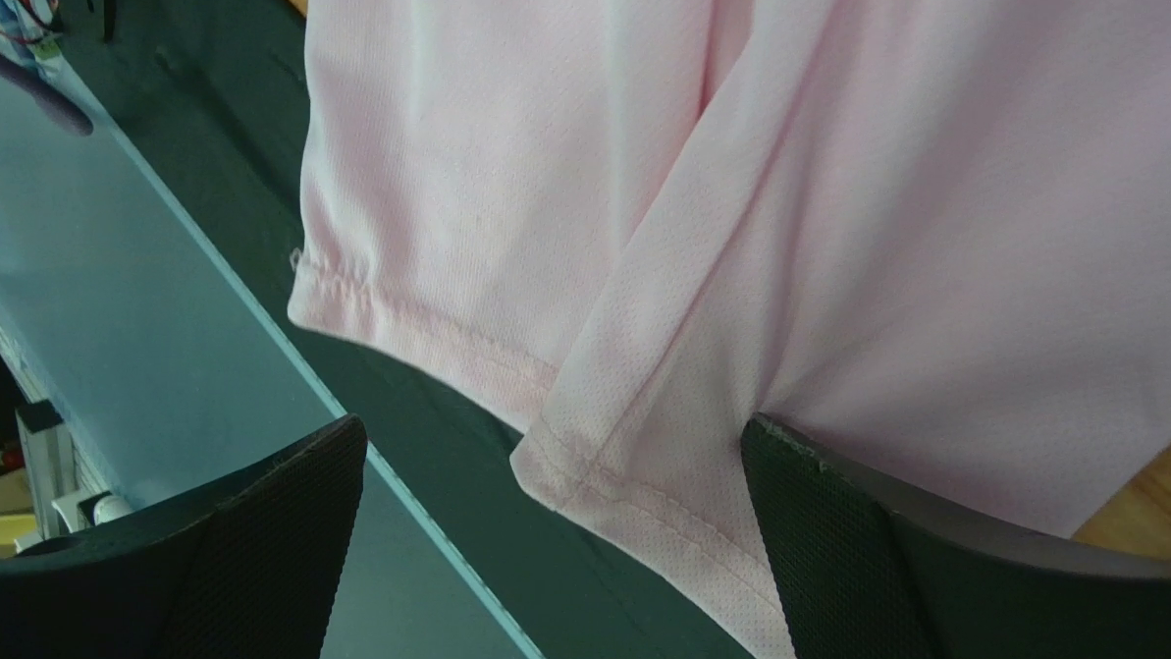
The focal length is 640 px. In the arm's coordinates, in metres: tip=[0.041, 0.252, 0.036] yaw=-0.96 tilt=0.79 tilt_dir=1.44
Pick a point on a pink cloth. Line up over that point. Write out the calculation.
Pink cloth: at (684, 211)
Where the gripper would land: (577, 409)
Gap right in the image ≈ 0.021 m
Gap up in the image ≈ 0.049 m
Image right, in the arm's axes = (cos(yaw), sin(yaw)) = (cos(-0.96), sin(-0.96)) = (0.574, -0.819)
Image up, in the arm's axes = (-sin(yaw), cos(yaw)) = (0.819, 0.574)
Move = gap right * image right + gap up * image up = 0.021 * (0.574, -0.819) + 0.049 * (0.819, 0.574) = (0.052, 0.011) m
Goal = tip + move = (0.041, 0.252) + (0.052, 0.011) = (0.093, 0.263) m
Distance to move = sqrt(0.052^2 + 0.011^2) = 0.053 m
Lined up already (within 0.02 m)? 0.053 >= 0.02, so no
